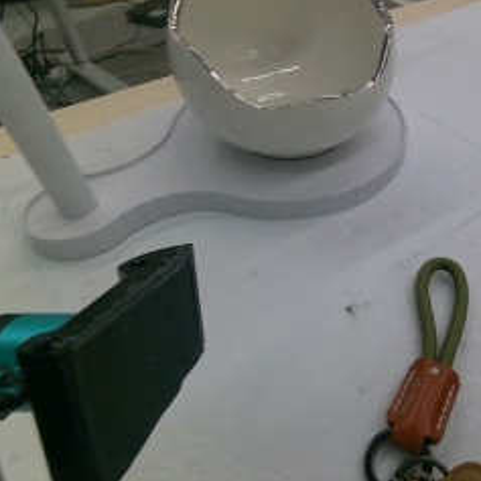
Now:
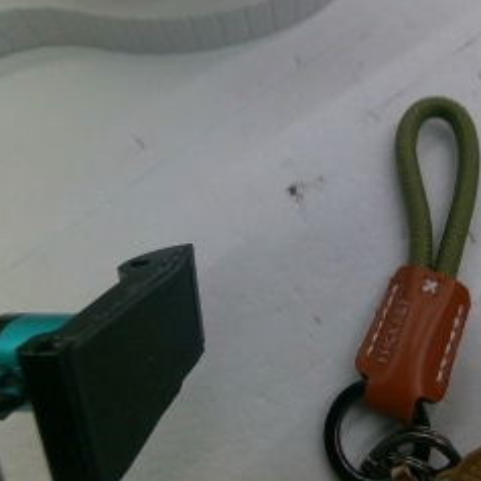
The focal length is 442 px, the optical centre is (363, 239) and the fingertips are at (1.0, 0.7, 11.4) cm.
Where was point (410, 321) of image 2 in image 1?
[421, 390]
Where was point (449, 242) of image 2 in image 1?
[447, 346]
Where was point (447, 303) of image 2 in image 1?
[445, 382]
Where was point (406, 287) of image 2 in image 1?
[419, 370]
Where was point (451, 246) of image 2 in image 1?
[449, 348]
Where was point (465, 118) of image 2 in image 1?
[460, 271]
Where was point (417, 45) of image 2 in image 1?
[431, 223]
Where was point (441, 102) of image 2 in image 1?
[445, 260]
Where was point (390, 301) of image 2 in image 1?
[409, 380]
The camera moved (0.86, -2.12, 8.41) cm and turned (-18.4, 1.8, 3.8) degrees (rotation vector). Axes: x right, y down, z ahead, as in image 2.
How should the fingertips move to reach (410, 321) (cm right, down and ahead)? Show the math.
Same point in image 1: (421, 390)
Lens distortion: small
With the camera's turn undone = (421, 390) rotated by (18.4, -1.8, -3.8) degrees = (409, 239)
Parallax in y = 239 - 321 = -82 px
Pixels from centre = 239 - 239 = 0 px
Depth = (focal length * move down - pixels from centre * move ahead) / parallax = (442 * (-2.12) - 0 * 8.41) / (-82) = (-937.04 - 0) / (-82) = -937.04 / (-82) = 11.4 cm
Right of the camera = (x - centre x) * depth / focal length = (410 - 363) * 11.4 / 442 = 1.2 cm
Down from the camera = (y - centre y) * depth / focal length = (321 - 239) * 11.4 / 442 = 2.1 cm
From the fingertips = (right, down, depth) - fingertips = (1.2, 2.1, 11.4) - (1.0, 0.7, 11.4) = (0.2, 1.4, 0.0) cm
Between the fingers? maybe
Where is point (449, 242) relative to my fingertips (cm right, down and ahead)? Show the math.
Same point in image 1: (447, 346)
Lens distortion: small
With the camera's turn undone = (447, 346) rotated by (18.4, -1.8, -3.8) degrees = (433, 197)
Parallax in y = 197 - 242 = -45 px
Pixels from centre = 197 - 239 = -42 px
Depth = (focal length * move down - pixels from centre * move ahead) / parallax = (442 * (-2.12) - (-42) * 8.41) / (-45) = (-937.04 - (-353.22)) / (-45) = -583.82 / (-45) = 13.0 cm
Right of the camera = (x - centre x) * depth / focal length = (449 - 363) * 13.0 / 442 = 2.5 cm
Down from the camera = (y - centre y) * depth / focal length = (242 - 239) * 13.0 / 442 = 0.1 cm
From the fingertips = (right, down, depth) - fingertips = (2.5, 0.1, 13.0) - (1.0, 0.7, 11.4) = (1.5, -0.6, 1.6) cm
Between the fingers? no
